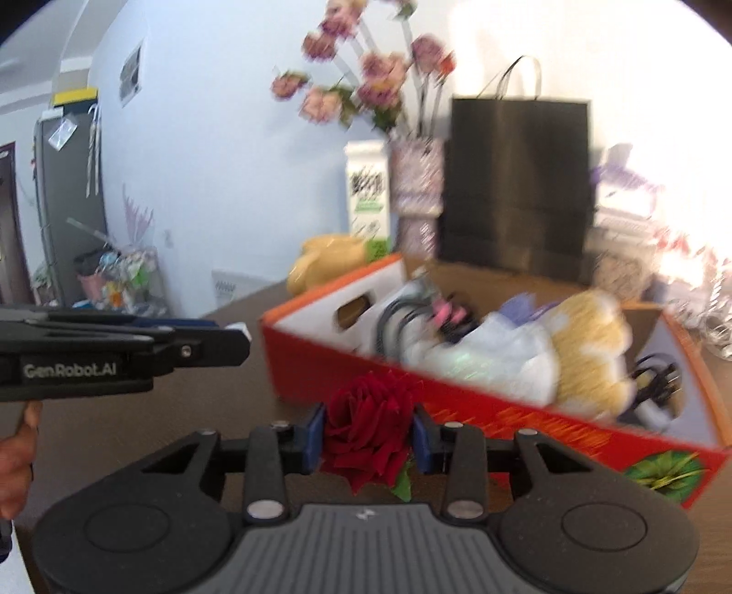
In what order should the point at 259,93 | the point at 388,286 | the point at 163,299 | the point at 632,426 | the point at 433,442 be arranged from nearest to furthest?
the point at 433,442 < the point at 632,426 < the point at 388,286 < the point at 259,93 < the point at 163,299

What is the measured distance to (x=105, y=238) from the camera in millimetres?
1925

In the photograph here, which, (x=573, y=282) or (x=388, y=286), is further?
(x=573, y=282)

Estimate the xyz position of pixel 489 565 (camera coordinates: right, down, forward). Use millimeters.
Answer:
(19, 36, 40)

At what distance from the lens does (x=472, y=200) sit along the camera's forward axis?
0.551m

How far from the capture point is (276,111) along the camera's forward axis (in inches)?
32.12

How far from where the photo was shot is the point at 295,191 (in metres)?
0.892

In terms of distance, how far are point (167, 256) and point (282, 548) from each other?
177.2cm

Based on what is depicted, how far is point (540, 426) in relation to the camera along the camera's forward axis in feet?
0.500

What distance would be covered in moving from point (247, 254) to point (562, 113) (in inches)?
40.30

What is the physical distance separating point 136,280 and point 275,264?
89.1cm

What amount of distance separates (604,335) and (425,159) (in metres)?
0.486

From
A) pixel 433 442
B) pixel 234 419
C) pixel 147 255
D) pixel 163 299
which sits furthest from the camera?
pixel 163 299

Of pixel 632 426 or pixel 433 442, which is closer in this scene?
pixel 433 442

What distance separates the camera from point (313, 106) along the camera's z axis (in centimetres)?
49.6

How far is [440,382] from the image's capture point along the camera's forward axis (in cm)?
17.5

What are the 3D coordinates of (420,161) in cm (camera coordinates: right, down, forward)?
(9.5, -30.5, 55.8)

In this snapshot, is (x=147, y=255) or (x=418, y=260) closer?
(x=418, y=260)

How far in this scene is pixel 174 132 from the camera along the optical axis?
3.644ft

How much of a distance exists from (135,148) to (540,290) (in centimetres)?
204.3

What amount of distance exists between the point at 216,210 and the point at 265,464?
127.0 cm

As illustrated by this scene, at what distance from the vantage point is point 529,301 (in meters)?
0.247

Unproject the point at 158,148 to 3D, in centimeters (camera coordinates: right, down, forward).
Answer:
(-99.3, -86.1, 122.1)
